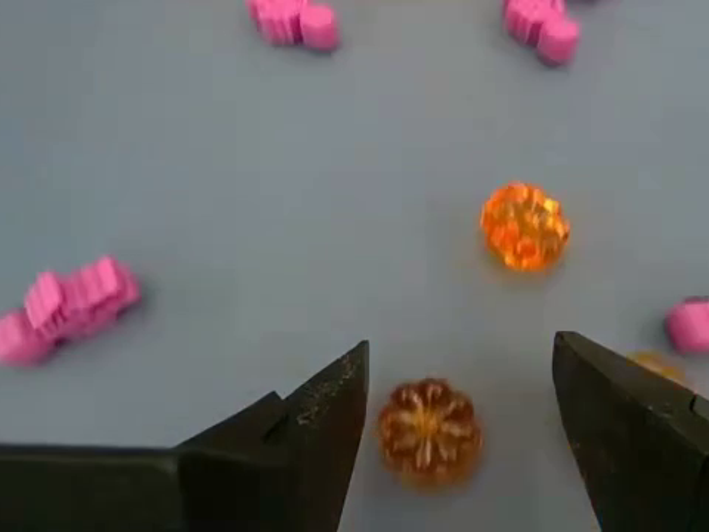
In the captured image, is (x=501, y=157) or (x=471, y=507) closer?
(x=471, y=507)

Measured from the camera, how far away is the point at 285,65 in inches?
6.50

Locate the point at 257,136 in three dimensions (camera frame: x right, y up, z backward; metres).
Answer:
(-0.030, 0.040, -0.153)

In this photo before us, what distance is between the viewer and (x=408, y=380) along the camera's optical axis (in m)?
0.11

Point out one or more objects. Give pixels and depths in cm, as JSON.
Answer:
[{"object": "orange pumpkin trinket", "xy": [430, 430], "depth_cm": 10.2}]

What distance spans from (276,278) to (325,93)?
0.07 m

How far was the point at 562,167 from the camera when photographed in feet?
0.44

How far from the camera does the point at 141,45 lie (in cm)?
17.7

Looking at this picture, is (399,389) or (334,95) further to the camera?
(334,95)

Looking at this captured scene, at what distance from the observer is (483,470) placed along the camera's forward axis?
103mm

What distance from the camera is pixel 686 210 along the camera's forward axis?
12.4 cm

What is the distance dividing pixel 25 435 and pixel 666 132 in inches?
7.52

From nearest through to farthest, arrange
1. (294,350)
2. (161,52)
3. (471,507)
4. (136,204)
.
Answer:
(471,507), (294,350), (136,204), (161,52)

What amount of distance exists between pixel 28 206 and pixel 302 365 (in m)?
0.10

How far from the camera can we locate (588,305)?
0.382ft

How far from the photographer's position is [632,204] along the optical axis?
12.7 centimetres

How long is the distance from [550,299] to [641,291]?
0.02 meters

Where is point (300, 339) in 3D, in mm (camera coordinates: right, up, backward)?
(-13, -18, -122)
